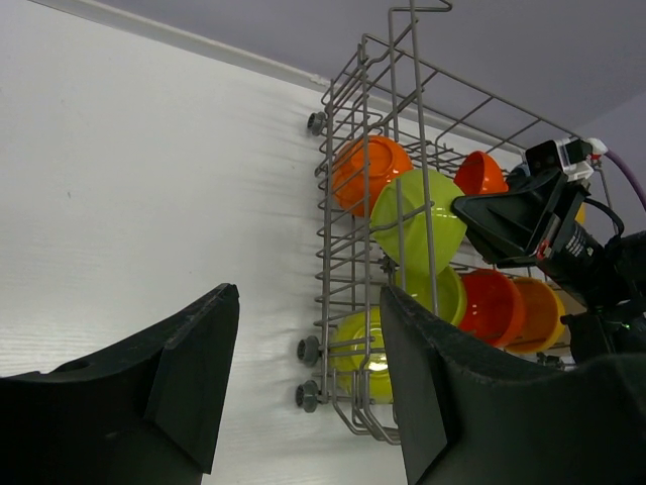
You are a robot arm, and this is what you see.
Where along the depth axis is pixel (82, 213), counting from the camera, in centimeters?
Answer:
Depth: 41.8 cm.
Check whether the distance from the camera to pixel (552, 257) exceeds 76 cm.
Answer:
No.
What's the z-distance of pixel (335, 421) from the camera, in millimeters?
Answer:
It's about 478 mm away.
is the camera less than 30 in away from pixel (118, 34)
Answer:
Yes.
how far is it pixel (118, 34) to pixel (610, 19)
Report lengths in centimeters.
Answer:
67.9 cm or so.
